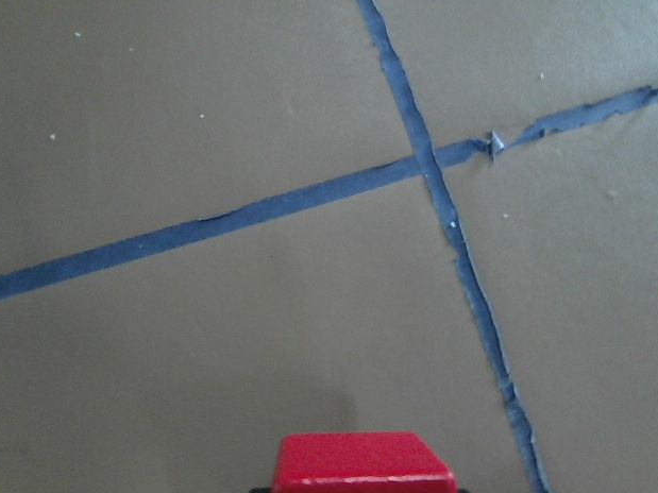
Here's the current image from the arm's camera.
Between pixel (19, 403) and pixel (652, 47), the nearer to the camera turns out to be pixel (19, 403).
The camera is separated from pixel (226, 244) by 8.6 in.
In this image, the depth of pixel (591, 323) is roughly 8.9 in.
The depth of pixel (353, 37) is 9.6 in.
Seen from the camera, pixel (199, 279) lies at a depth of 8.5 in.
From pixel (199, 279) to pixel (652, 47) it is 10.1 in.
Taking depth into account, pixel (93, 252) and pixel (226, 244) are 2.3 in apart.
